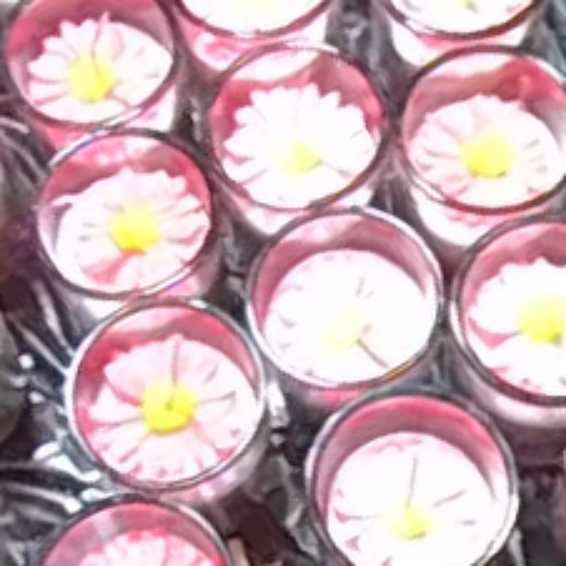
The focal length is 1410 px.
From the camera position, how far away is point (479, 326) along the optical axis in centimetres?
51.8

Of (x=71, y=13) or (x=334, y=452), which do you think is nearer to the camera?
(x=334, y=452)

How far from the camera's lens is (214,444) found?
50.9 cm

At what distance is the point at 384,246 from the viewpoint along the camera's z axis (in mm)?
559

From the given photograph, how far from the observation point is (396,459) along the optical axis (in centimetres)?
51.1

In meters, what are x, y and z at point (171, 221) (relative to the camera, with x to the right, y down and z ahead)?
(-0.043, -0.024, 0.544)

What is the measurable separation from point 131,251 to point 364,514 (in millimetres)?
134

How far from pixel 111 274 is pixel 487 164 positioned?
0.496 ft

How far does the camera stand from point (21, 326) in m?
0.60

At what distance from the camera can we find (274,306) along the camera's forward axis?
537 millimetres

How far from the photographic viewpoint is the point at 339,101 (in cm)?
56.7

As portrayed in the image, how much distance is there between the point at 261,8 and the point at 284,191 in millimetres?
78

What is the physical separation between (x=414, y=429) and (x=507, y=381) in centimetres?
4.3

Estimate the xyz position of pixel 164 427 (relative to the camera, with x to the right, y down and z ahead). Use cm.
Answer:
(-4.3, 5.2, 50.8)

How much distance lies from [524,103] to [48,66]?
192 millimetres

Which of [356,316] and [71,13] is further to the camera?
[71,13]

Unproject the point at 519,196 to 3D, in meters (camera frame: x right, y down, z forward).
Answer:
(0.091, -0.033, 0.542)

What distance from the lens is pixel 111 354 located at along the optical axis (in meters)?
0.53

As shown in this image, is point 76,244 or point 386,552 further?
point 76,244

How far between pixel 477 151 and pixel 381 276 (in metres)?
0.06

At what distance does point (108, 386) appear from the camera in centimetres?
52.0
